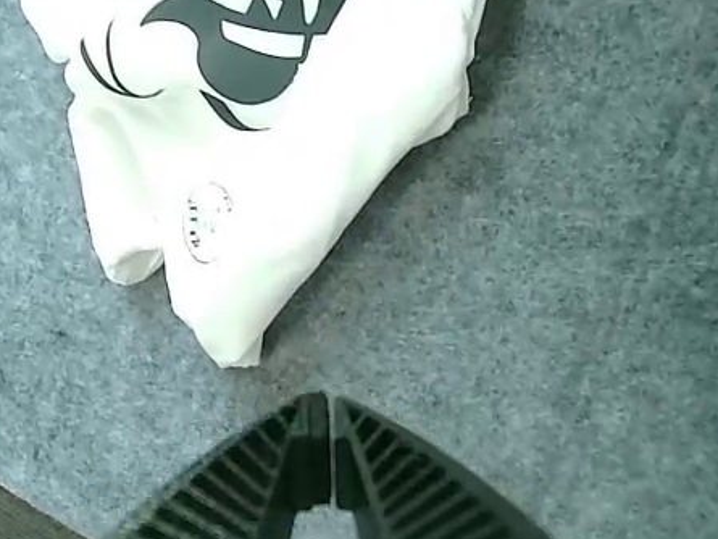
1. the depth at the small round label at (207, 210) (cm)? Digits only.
23.2
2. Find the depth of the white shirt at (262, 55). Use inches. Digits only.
8.9
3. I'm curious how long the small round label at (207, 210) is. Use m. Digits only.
0.024
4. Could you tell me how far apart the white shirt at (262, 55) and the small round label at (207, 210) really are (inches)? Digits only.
2.0
